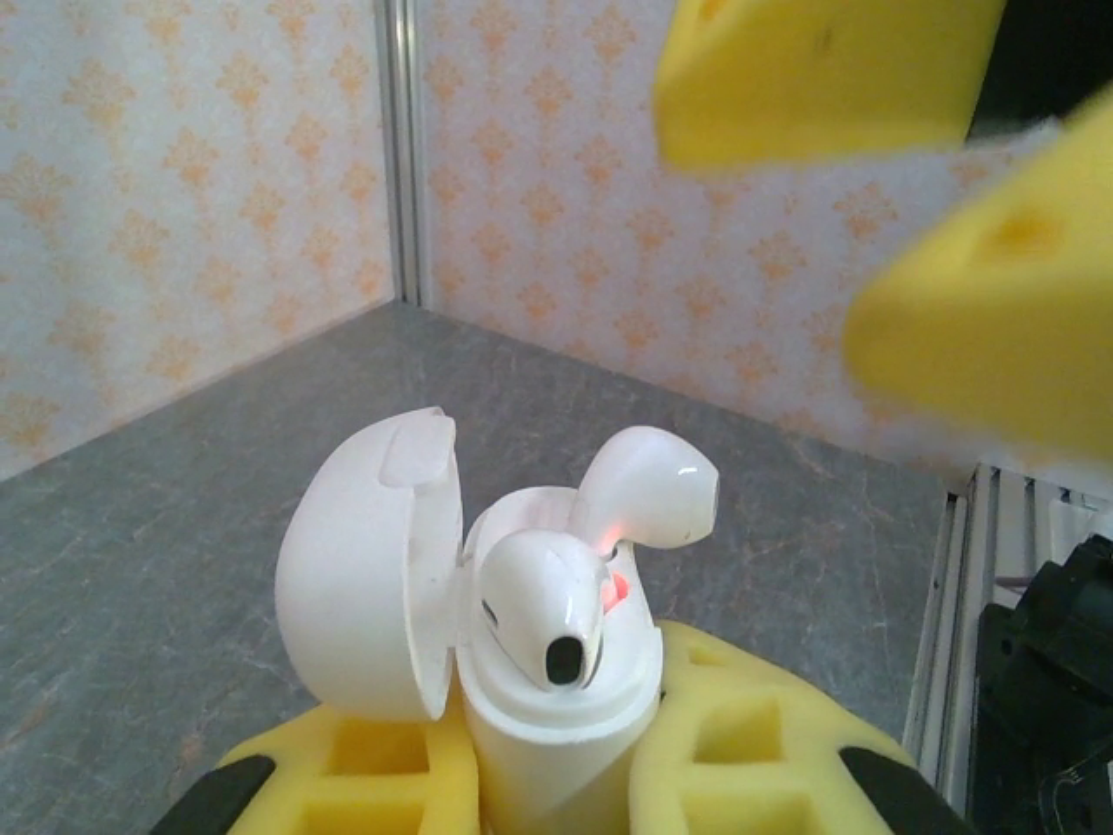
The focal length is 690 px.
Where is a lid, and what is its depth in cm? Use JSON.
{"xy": [366, 595], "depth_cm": 6.5}
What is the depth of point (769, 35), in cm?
8.8
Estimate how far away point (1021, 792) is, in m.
0.39
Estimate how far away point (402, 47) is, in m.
0.79
